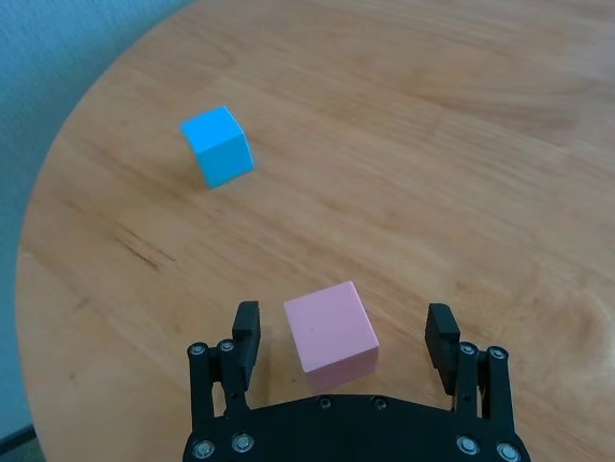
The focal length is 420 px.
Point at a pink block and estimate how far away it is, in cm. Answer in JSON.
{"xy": [337, 344], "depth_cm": 15.9}
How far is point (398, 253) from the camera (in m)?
0.215
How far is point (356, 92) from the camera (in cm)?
29.9
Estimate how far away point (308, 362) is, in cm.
15.6
